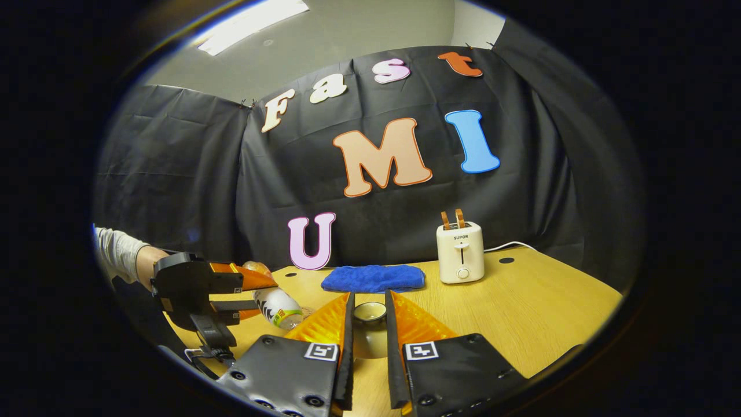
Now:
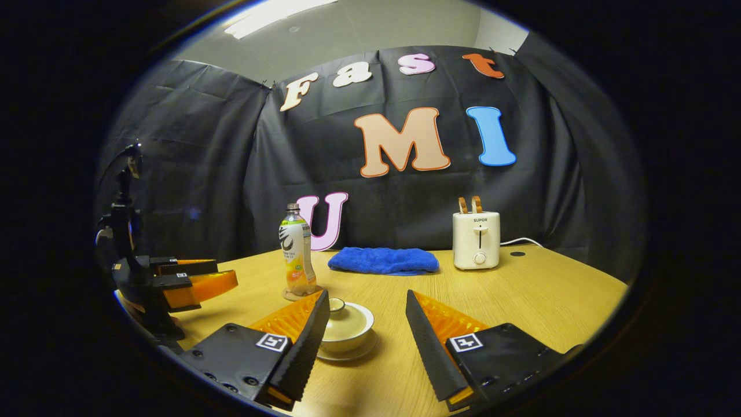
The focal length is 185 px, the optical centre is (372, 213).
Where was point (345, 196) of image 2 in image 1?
[333, 215]
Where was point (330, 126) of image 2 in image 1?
[311, 146]
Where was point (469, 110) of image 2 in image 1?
[447, 116]
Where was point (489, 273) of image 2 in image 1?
[474, 286]
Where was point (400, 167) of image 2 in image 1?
[382, 184]
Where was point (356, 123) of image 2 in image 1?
[335, 142]
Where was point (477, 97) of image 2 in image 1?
[455, 101]
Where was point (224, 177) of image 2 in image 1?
[217, 204]
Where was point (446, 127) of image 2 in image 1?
[425, 137]
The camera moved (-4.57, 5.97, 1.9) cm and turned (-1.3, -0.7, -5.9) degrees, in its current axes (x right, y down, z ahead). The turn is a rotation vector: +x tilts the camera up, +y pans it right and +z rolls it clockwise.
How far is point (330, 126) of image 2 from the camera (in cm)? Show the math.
In image 1: (311, 146)
Lens distortion: too large to triangulate
Depth ≈ 79.3 cm
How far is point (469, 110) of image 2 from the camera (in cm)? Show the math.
In image 1: (447, 116)
Lens distortion: too large to triangulate
Depth ≈ 58.3 cm
